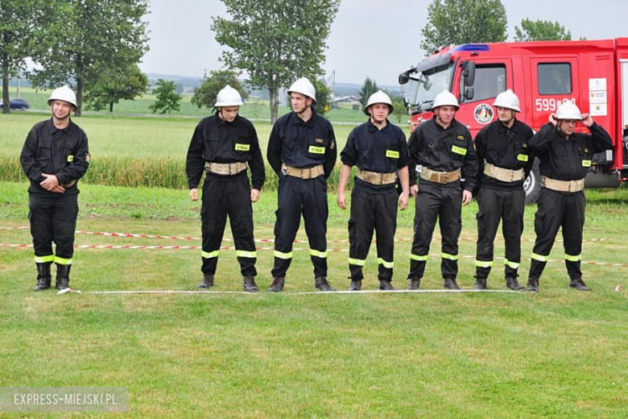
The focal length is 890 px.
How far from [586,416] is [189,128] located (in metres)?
49.2

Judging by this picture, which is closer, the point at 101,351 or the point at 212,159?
the point at 101,351

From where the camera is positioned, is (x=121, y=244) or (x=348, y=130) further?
(x=348, y=130)

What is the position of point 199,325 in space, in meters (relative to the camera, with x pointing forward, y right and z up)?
(7.05, -0.91, -0.92)

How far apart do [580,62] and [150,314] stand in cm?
1274

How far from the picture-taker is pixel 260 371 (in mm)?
5793

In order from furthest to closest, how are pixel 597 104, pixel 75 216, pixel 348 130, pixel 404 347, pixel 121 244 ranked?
pixel 348 130 → pixel 597 104 → pixel 121 244 → pixel 75 216 → pixel 404 347

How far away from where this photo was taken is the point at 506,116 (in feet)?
29.1

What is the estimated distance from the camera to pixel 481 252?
30.0 feet

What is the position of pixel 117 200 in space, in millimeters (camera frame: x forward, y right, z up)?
(17906, -3969, 187)

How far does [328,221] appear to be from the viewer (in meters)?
16.0

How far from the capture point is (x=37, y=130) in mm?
8344

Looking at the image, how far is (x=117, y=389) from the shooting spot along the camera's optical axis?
5.34 meters

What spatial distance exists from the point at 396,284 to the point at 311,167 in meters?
1.72

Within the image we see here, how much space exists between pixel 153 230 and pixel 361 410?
984 centimetres

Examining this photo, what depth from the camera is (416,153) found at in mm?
9031

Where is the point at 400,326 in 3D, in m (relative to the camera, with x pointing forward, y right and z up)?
(7.16, 0.70, -0.94)

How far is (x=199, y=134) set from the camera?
8688mm

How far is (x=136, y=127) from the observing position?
4712 cm

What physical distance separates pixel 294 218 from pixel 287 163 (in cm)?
54

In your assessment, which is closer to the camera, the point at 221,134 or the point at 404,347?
the point at 404,347

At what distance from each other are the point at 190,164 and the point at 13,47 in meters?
67.7

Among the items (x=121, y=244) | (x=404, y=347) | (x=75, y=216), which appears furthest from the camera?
(x=121, y=244)
